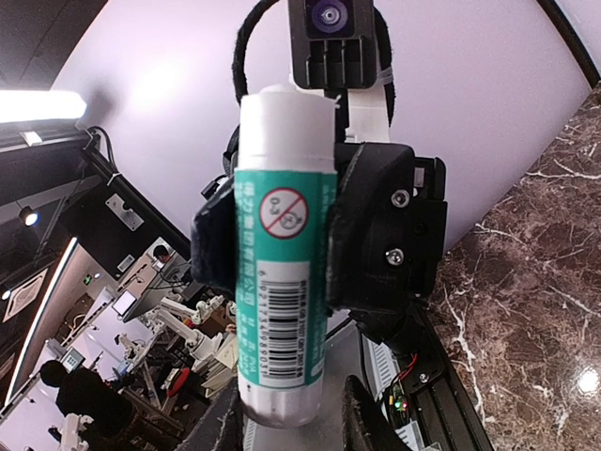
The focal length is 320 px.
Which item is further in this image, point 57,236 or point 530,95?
point 57,236

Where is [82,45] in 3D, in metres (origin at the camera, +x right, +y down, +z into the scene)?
(-0.480, -0.412, 0.549)

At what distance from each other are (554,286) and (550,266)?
0.126ft

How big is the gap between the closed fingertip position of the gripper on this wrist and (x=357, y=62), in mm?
124

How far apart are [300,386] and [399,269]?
6.2 centimetres

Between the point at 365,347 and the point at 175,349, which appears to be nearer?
the point at 365,347

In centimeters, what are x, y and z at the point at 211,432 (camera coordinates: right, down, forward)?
(-1.9, 4.8, 6.3)

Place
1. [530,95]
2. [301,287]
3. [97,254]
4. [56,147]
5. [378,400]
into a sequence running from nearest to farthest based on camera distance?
1. [301,287]
2. [378,400]
3. [56,147]
4. [530,95]
5. [97,254]

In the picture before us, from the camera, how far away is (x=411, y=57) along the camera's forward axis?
54.4cm

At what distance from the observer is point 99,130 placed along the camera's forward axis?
2.012 feet

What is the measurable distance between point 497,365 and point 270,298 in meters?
0.416

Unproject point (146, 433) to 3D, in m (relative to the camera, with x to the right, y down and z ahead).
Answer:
(-1.204, 1.724, 2.108)

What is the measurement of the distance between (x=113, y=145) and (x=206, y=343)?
2.804 feet

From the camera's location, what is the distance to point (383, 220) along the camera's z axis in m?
0.113

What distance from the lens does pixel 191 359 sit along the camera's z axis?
2.921m

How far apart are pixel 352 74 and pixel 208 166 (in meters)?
0.548

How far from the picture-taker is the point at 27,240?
357.9cm

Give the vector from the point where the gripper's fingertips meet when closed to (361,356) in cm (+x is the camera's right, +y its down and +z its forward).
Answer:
(13.4, 20.2, 48.8)

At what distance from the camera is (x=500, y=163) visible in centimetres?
58.6

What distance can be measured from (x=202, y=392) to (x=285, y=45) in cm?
299.1

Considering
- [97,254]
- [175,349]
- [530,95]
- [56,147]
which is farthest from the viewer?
[175,349]

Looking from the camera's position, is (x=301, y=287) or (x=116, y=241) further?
(x=116, y=241)

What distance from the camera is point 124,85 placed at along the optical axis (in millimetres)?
581

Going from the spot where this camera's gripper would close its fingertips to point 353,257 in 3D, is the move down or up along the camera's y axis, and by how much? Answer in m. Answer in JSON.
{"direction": "up", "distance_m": 0.045}

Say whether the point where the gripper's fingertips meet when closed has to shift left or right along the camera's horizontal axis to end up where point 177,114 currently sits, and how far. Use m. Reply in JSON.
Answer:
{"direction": "left", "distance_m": 0.232}

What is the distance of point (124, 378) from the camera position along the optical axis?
9.169ft

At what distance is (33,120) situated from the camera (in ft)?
1.356
